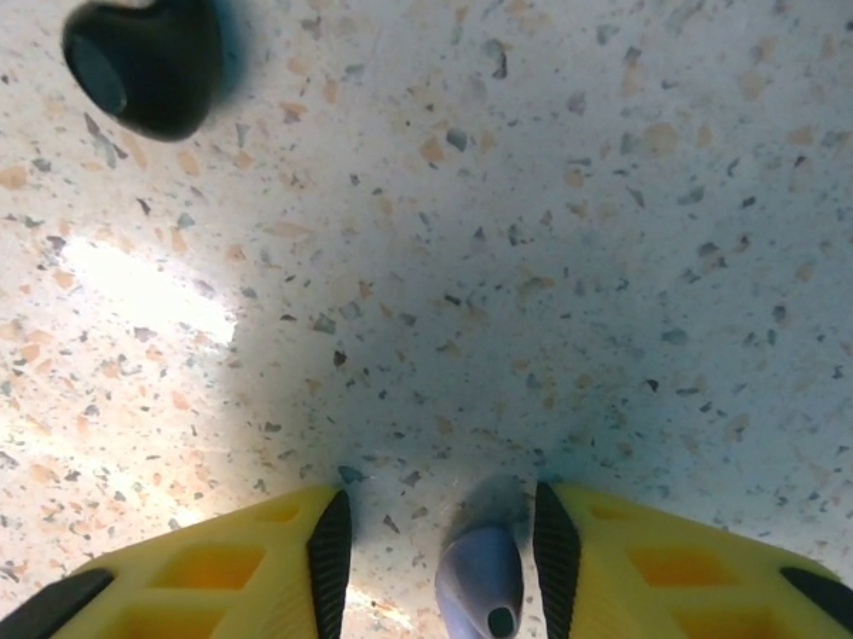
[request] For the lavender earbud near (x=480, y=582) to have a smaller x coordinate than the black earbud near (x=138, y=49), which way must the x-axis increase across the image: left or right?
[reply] Left
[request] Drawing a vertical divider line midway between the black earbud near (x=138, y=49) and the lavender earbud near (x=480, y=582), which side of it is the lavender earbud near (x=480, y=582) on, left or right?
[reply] Right
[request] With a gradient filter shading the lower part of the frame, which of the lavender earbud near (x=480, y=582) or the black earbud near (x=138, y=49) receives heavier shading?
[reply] The lavender earbud
